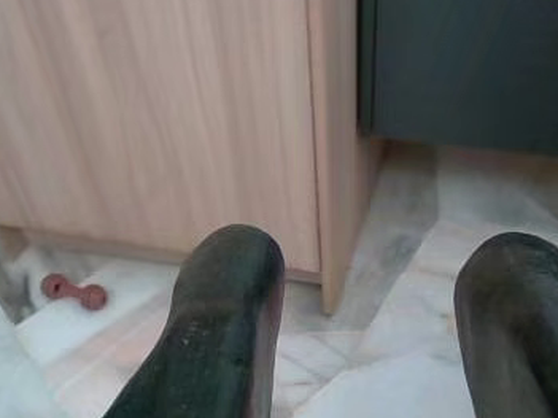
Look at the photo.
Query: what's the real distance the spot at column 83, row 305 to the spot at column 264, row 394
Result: approx. 1017 millimetres
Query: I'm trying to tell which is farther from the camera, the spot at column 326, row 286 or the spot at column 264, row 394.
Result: the spot at column 326, row 286
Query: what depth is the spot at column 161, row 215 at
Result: approx. 957 millimetres
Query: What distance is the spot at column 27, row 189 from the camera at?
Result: approx. 1009 millimetres
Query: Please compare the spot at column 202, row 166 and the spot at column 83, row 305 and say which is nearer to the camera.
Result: the spot at column 202, row 166
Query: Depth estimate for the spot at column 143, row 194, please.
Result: approx. 941 millimetres
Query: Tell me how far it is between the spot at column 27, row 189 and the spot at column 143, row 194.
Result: approx. 199 millimetres
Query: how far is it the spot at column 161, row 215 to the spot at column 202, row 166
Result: approx. 128 millimetres
